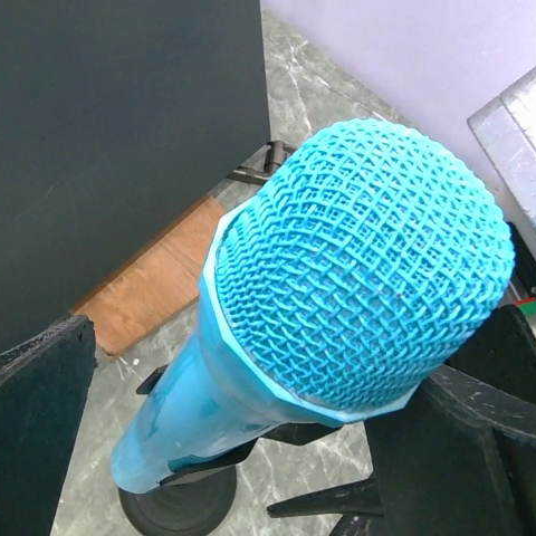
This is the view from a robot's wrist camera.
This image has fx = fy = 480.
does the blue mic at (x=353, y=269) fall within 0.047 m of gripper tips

nope

